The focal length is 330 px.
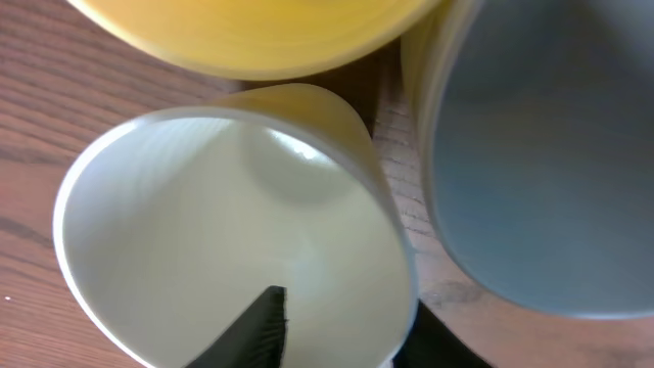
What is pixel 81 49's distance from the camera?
0.441ft

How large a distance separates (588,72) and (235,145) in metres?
0.14

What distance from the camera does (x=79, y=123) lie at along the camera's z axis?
0.491ft

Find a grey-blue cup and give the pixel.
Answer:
(552, 153)

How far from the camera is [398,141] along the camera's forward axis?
139 millimetres

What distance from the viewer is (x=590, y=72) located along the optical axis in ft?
0.39

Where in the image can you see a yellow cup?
[255,30]

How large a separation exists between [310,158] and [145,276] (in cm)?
7.7

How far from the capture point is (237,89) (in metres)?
0.14

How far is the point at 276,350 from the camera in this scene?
0.08 meters

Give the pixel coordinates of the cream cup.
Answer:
(234,225)

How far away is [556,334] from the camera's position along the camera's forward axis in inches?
7.00

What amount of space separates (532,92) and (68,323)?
0.963 feet

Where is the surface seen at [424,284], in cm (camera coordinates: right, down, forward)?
(4.9, 5.2, 17.1)

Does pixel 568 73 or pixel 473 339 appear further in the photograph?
pixel 473 339

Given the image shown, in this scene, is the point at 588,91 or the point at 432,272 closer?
the point at 588,91

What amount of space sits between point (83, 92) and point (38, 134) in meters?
0.04

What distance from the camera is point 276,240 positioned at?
13.8 centimetres

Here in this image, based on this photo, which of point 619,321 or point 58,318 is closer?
point 619,321

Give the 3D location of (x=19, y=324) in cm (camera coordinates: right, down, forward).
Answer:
(-20.9, 9.5, 22.2)
